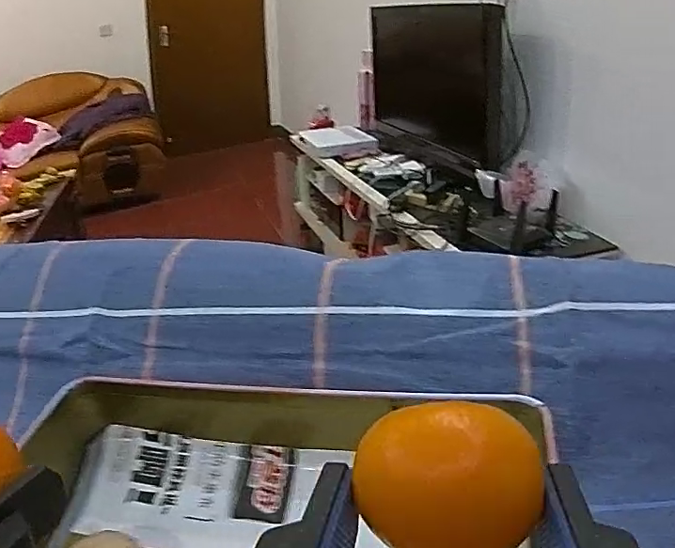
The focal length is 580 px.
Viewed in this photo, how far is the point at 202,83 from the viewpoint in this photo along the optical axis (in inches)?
163.46

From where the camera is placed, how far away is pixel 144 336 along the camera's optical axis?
11.16 inches

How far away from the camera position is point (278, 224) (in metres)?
2.864

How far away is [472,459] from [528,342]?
15.4 centimetres

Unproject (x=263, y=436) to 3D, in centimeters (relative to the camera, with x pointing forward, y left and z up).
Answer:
(23.5, 3.2, -6.7)

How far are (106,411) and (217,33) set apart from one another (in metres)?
4.321

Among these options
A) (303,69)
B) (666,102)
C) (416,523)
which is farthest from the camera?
(303,69)

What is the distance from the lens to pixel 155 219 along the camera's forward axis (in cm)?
307.9

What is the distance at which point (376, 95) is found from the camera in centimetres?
207.0

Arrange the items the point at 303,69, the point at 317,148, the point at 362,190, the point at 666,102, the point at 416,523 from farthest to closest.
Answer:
the point at 303,69 → the point at 317,148 → the point at 362,190 → the point at 666,102 → the point at 416,523

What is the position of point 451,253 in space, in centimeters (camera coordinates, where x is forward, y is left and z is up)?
(28.1, -5.6, 1.0)

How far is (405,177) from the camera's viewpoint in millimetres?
1685

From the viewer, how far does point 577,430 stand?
22.2 centimetres

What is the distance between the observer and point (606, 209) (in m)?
1.261

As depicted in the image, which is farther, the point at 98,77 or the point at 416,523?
the point at 98,77

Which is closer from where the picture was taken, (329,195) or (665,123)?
(665,123)

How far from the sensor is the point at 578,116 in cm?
129.4

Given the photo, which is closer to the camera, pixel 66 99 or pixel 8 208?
pixel 8 208

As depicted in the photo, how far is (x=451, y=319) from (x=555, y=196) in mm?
1075

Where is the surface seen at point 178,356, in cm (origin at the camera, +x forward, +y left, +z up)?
(27.5, 7.9, -3.9)

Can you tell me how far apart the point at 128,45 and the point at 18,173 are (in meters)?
1.520

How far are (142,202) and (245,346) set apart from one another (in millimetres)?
3304

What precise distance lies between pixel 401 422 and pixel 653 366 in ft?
0.552
